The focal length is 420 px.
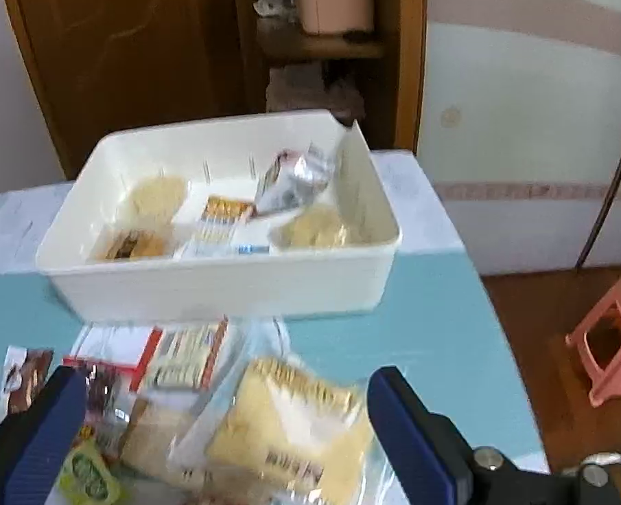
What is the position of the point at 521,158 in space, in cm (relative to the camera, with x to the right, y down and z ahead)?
(57.7, -24.5, 100.7)

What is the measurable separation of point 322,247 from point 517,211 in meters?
0.951

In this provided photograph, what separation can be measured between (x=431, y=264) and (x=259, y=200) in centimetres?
19.8

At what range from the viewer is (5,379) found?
0.958 feet

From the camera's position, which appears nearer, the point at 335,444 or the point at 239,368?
the point at 335,444

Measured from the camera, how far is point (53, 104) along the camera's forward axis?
54.35 inches

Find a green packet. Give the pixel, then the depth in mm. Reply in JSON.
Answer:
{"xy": [90, 479], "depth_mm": 237}

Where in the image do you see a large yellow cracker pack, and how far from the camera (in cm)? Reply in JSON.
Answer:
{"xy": [291, 433], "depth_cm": 26.2}

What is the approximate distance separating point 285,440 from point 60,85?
5.353ft

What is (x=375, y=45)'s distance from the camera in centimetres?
85.5

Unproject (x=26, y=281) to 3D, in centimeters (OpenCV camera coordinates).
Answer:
(-32.5, 3.4, 40.4)

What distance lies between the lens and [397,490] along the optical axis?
0.262 metres

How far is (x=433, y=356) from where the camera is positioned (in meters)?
0.344

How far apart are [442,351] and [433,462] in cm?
29.0

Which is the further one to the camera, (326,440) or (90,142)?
(90,142)

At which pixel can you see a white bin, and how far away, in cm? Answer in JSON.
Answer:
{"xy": [226, 289], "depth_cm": 33.4}

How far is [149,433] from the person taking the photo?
0.899 feet

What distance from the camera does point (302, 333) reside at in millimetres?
363

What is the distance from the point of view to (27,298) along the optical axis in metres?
0.384

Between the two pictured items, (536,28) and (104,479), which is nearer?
(104,479)
